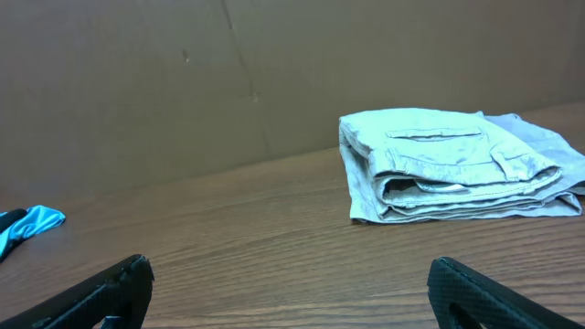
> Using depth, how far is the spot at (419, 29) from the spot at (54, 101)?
29.1 inches.
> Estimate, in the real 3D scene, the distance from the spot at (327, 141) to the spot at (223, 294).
15.4 inches.
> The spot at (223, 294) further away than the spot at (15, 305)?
No.
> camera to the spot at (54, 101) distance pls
24.0 inches.
